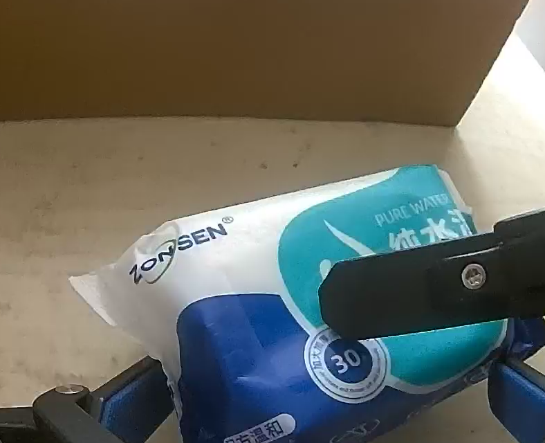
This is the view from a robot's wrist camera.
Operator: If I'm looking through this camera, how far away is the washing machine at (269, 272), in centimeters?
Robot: not in the image
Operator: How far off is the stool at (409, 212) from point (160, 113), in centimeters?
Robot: no stool in this image
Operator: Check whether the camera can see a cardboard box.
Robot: yes
